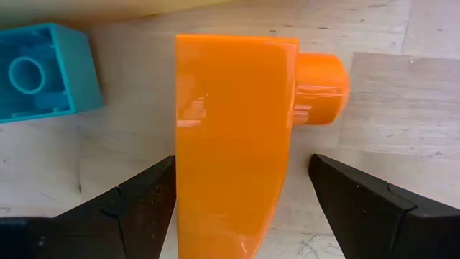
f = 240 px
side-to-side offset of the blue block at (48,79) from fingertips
7.6 cm to the left
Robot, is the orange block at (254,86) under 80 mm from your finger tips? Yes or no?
yes
